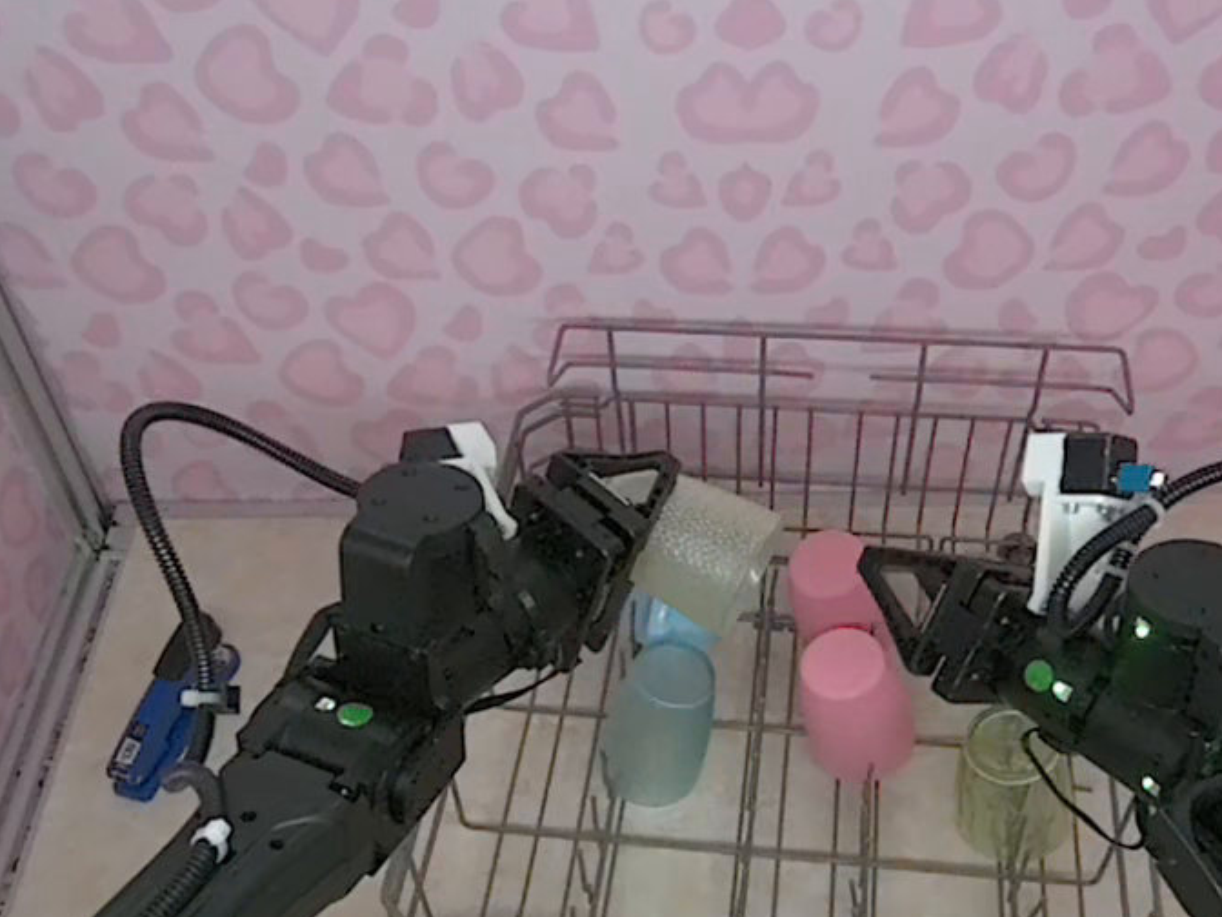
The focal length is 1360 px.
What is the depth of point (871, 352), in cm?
114.6
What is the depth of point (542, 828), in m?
0.986
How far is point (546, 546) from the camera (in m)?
0.697
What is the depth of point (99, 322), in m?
1.111
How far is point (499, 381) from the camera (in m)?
1.164
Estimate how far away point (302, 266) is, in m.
1.077
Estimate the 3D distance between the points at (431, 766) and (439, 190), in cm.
58.4
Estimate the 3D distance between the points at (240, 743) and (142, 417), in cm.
19.6
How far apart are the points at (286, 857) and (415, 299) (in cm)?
66.8
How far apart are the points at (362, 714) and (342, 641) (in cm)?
3.8
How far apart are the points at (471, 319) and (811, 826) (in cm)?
49.5
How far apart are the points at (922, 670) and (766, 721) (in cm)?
35.5
